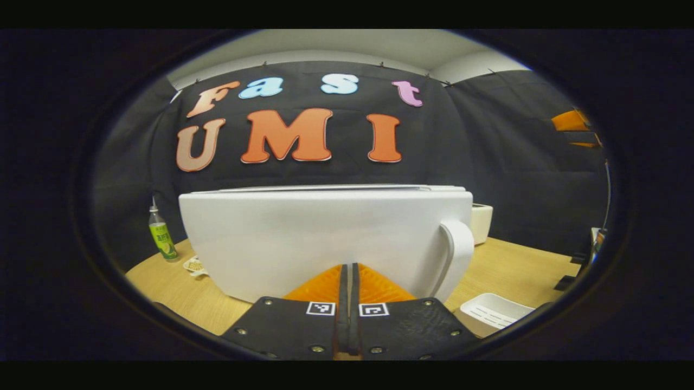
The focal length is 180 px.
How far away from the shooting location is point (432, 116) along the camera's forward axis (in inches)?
34.26

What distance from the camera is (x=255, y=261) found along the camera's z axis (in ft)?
0.50

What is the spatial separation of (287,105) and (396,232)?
0.84 m

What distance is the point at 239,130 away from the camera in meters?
0.64

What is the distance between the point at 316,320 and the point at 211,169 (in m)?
0.86

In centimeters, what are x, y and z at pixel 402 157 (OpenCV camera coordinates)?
(27.5, -22.6, 81.0)

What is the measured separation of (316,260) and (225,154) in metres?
0.77

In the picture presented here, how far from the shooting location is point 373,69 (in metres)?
0.80

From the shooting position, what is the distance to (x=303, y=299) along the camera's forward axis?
0.09 m

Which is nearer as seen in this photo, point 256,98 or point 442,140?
point 256,98

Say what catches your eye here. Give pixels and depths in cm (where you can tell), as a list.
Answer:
- white microwave oven (326, 238): 14.4 cm
- white tray (495, 309)
- small dish (195, 265)
- wooden table (514, 271)
- green bottle (161, 237)

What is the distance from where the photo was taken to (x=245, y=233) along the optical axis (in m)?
0.14

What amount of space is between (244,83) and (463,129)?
140.5 cm

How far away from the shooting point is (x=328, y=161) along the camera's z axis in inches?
29.08

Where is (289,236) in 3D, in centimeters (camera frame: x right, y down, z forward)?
(-5.1, 4.0, 14.4)

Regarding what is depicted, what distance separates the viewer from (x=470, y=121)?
32.13 inches

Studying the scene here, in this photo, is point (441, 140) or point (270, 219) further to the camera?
point (441, 140)

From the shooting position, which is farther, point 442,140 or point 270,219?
point 442,140
